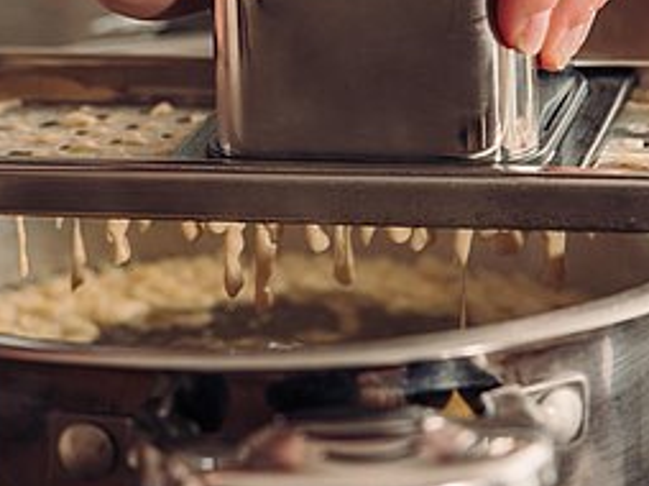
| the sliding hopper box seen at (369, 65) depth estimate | 33 inches |
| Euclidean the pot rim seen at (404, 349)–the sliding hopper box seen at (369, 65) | 5 inches |
